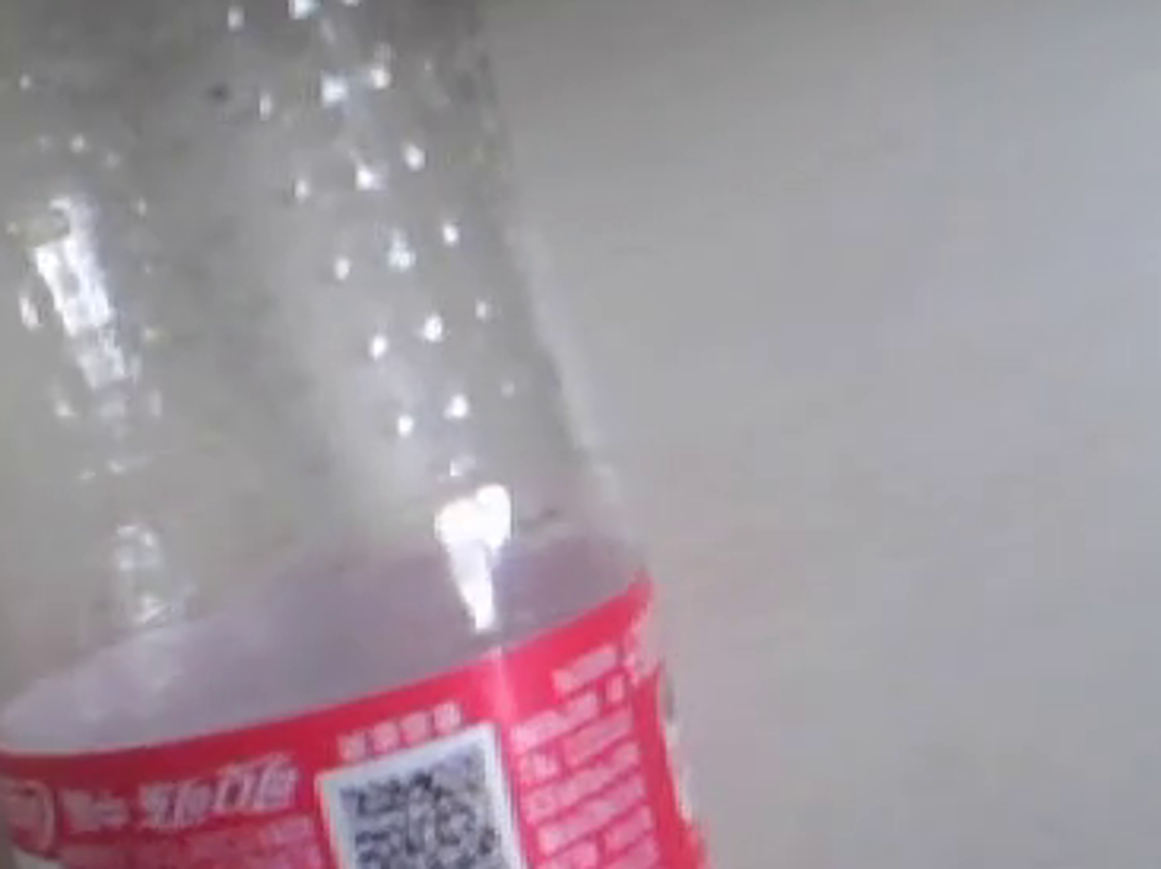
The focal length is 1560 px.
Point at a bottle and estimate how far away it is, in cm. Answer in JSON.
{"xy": [328, 737], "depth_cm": 11.7}
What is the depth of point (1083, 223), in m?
0.18
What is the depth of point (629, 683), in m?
0.13
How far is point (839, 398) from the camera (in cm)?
18.2
